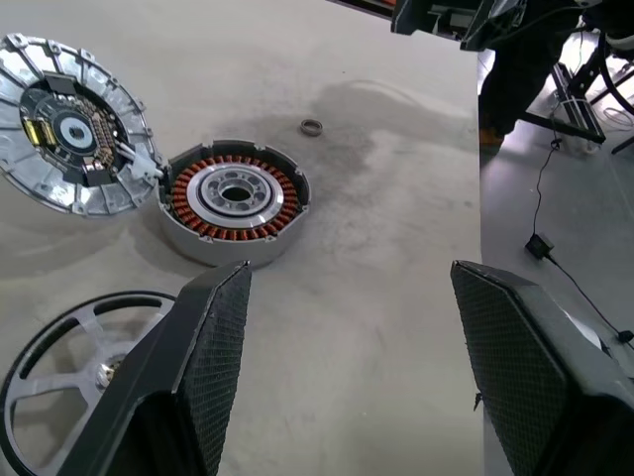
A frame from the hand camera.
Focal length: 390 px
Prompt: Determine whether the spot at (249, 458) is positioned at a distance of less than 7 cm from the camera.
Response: no

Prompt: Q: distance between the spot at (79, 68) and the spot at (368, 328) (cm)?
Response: roughly 20.8 cm

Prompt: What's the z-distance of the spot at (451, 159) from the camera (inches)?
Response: It's about 14.1 in away.

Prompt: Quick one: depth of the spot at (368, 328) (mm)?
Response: It's 221 mm away.

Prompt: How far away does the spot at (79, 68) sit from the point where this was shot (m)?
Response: It's about 0.200 m away.

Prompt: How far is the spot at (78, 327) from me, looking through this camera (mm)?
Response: 186 mm or so.

